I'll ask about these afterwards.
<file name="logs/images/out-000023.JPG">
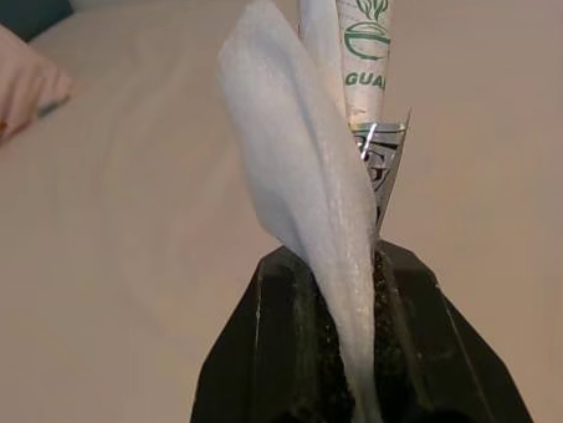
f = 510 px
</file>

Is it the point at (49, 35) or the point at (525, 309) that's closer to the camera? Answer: The nearer one is the point at (525, 309).
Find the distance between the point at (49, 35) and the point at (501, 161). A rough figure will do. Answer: Best guess: 35 inches.
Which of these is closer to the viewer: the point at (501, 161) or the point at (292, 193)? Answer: The point at (292, 193), I think.
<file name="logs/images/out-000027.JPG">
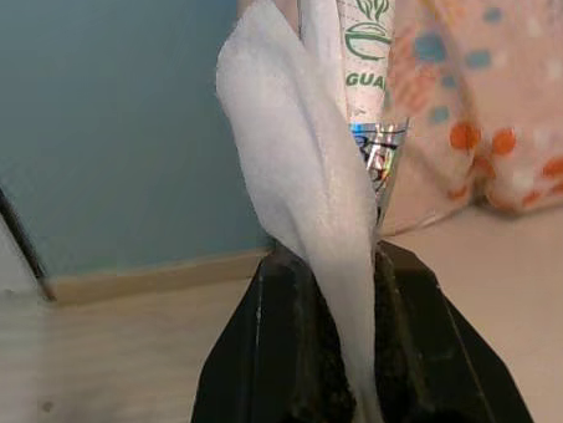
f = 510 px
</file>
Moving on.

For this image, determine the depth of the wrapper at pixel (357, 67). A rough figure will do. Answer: 4 inches from the camera.
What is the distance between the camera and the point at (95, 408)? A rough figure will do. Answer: Roughly 34 inches.
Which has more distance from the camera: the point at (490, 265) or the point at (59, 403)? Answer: Probably the point at (59, 403).
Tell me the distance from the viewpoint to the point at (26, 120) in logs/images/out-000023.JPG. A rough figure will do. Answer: It's 28 inches away.
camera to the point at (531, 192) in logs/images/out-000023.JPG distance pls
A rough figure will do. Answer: It's 15 inches away.
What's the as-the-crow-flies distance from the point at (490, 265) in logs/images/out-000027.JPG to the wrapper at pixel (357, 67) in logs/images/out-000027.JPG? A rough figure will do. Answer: They're about 18 inches apart.
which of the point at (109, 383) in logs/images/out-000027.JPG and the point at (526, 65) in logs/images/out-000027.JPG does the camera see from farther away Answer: The point at (109, 383) in logs/images/out-000027.JPG is deeper.
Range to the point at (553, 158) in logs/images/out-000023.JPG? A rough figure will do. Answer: Roughly 16 inches.
